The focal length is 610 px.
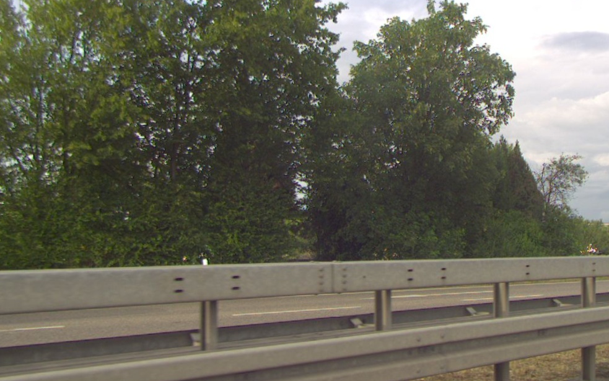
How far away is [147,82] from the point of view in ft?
54.8

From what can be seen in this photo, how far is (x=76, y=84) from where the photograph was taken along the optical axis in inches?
644

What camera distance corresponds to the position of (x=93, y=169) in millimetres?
17385

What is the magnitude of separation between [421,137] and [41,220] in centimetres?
1279

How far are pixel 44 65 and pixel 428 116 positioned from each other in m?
15.6

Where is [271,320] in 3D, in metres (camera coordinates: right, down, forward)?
(-0.23, 0.88, 4.27)

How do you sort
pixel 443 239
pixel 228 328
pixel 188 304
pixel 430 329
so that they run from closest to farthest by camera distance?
pixel 188 304, pixel 430 329, pixel 228 328, pixel 443 239

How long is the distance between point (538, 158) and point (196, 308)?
2663 centimetres

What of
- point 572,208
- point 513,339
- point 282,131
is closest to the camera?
point 513,339

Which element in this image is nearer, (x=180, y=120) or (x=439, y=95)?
(x=180, y=120)

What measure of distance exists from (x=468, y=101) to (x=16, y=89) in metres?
15.2

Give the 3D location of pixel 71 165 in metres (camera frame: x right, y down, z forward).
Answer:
(-6.37, -0.63, 17.11)

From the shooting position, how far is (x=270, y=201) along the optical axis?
20.3 metres

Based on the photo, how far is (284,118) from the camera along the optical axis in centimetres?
2122

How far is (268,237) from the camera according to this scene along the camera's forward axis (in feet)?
65.9

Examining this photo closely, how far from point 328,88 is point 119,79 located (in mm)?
6519

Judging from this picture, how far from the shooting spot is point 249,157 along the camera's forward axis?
22266 mm

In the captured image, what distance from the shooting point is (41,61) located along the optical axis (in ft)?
55.4

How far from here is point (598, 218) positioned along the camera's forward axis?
2814 inches

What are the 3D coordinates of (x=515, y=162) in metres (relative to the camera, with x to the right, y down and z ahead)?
(12.58, -1.61, 35.94)

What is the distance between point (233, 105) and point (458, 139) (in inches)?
361

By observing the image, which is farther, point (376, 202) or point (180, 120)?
point (376, 202)

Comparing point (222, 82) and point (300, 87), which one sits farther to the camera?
point (300, 87)
